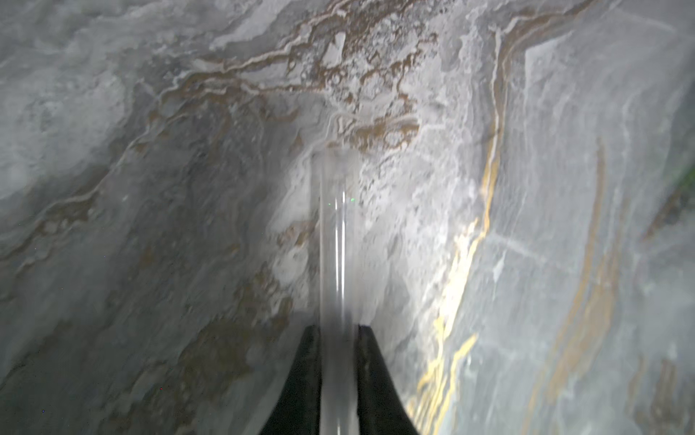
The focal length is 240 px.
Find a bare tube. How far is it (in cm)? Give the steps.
Pixel: (338, 162)
Edges: (320, 291), (355, 291)
Size in pixels = 355 − 320 = 35 px
Physical size ≈ 1.4 cm
Distance from the camera = focal length × physical size / size in pixels = 240 × 1.4 / 35 = 9.6 cm
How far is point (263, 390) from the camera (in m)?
0.101
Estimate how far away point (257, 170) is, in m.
0.104
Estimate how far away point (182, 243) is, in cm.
10.4
